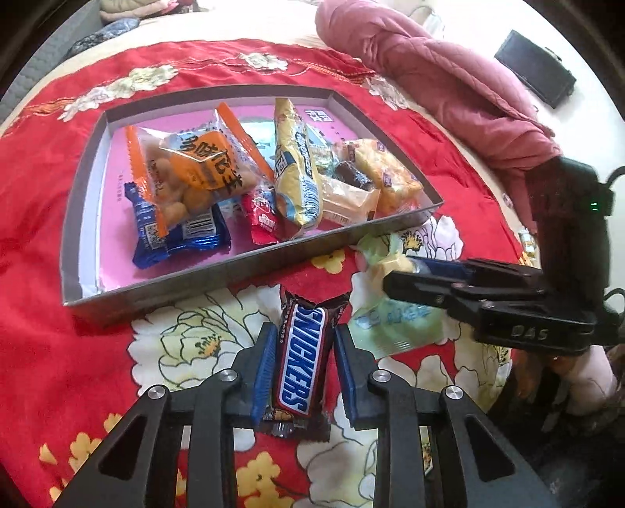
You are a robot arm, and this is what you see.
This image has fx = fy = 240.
Input: What's nearer the camera in this picture, the surface at [238, 207] or the surface at [377, 237]?
Output: surface at [238, 207]
Input: I'm checking: the surface at [325, 243] further than 80 millimetres from the camera? Write 1 for yes and 0 for no.
Output: 1
Input: Which has more distance from the camera: the surface at [124, 128] or the surface at [222, 170]?
Output: surface at [124, 128]
Input: Report the point-to-point distance between the surface at [124, 128] and the surface at [377, 237]. Give it in millimeters. A rough figure will do.
Output: 290
